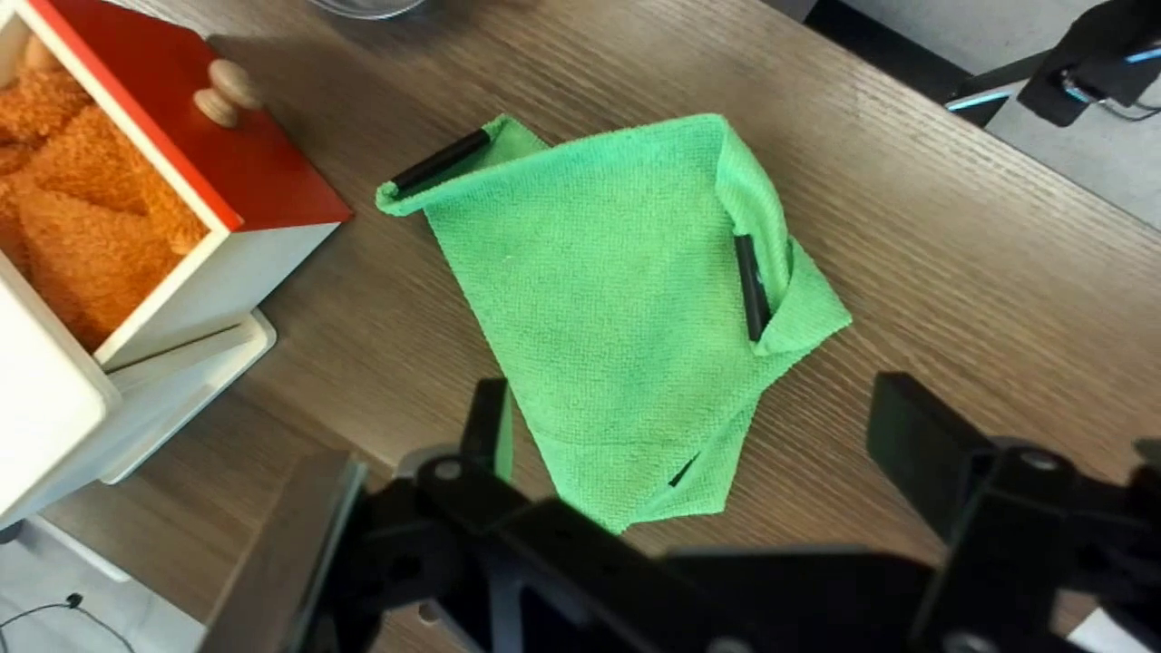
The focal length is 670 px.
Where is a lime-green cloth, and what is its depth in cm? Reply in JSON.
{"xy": [616, 290], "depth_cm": 32.1}
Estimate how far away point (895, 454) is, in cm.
14.5
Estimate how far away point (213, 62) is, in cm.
31.8
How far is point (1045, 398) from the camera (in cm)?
29.1
